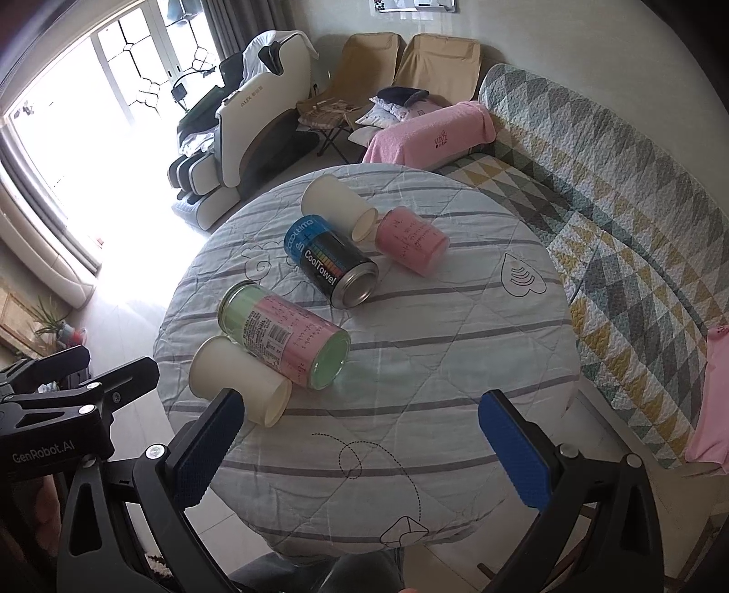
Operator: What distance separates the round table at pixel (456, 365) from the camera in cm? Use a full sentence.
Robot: The range from the camera to the round table at pixel (456, 365) is 27.0 cm.
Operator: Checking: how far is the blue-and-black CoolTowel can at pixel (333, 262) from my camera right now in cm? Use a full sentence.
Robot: In camera coordinates, the blue-and-black CoolTowel can at pixel (333, 262) has a depth of 28.3 cm.
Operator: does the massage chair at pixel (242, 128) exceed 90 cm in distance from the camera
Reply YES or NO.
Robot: YES
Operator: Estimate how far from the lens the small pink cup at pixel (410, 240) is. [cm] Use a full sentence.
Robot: In this image, the depth of the small pink cup at pixel (410, 240) is roughly 29.3 cm.
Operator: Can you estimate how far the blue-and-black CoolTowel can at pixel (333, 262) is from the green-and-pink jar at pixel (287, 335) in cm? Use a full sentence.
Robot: The blue-and-black CoolTowel can at pixel (333, 262) lies at a distance from the green-and-pink jar at pixel (287, 335) of about 9.0 cm.
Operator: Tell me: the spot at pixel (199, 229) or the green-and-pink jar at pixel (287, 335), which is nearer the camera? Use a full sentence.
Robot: The nearer to the camera, of the spot at pixel (199, 229) and the green-and-pink jar at pixel (287, 335), is the green-and-pink jar at pixel (287, 335).
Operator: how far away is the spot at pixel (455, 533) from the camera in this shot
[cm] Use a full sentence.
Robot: The camera sees the spot at pixel (455, 533) at a depth of 20.4 cm.
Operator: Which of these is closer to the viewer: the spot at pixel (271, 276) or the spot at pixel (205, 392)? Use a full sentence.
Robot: In this photo, of the spot at pixel (271, 276) and the spot at pixel (205, 392), the one closer to the camera is the spot at pixel (205, 392).
